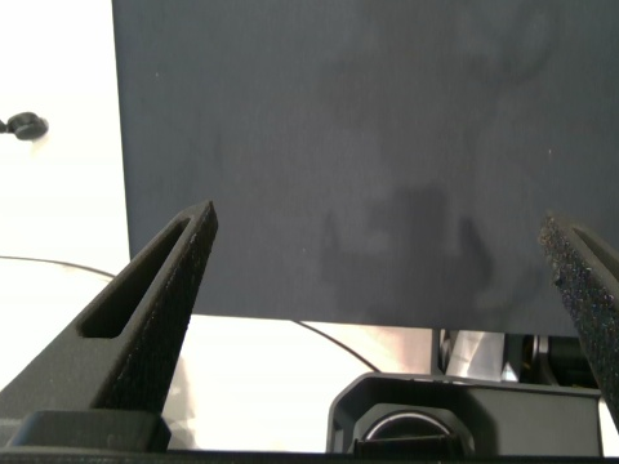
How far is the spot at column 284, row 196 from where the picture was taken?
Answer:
approximately 34 cm
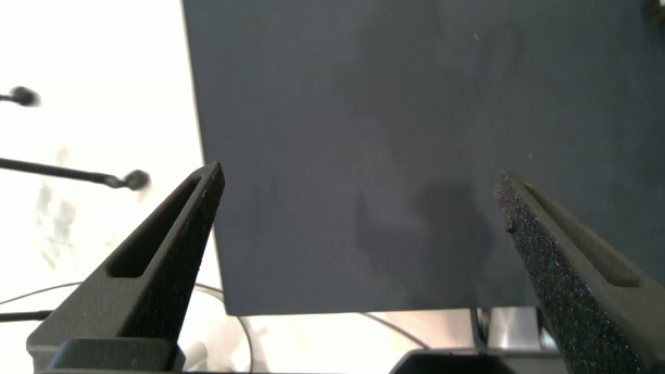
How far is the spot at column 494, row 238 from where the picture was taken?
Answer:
approximately 33 cm
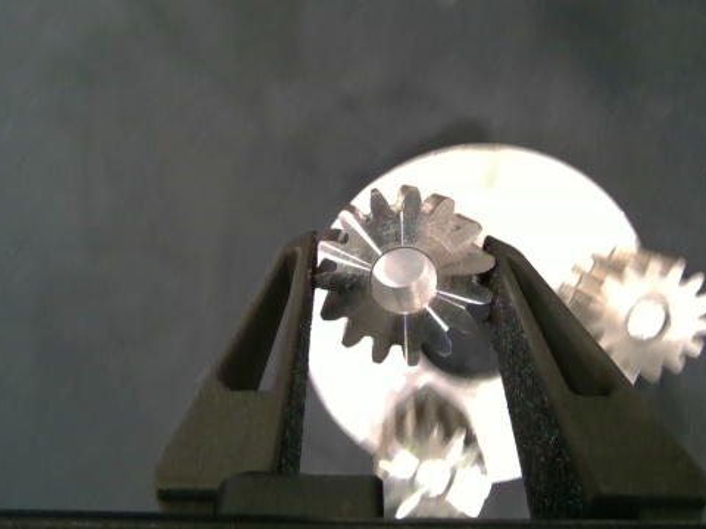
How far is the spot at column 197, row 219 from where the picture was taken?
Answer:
approximately 20 cm
